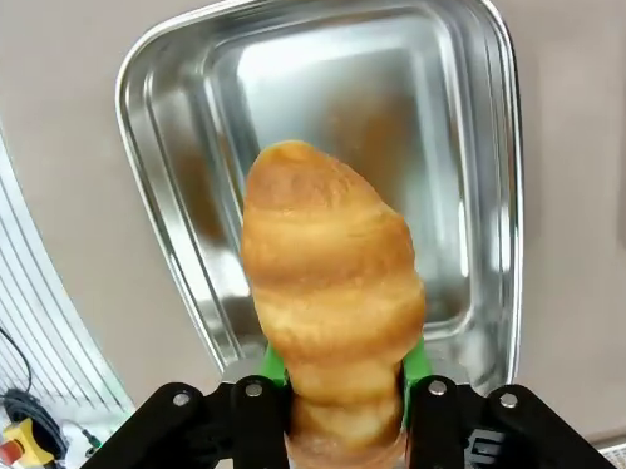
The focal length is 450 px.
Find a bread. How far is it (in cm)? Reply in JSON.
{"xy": [325, 247], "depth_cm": 10.2}
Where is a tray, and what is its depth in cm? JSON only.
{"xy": [384, 65], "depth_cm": 17.3}
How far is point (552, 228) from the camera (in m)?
0.203
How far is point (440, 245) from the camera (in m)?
0.207
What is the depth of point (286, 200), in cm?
10.4
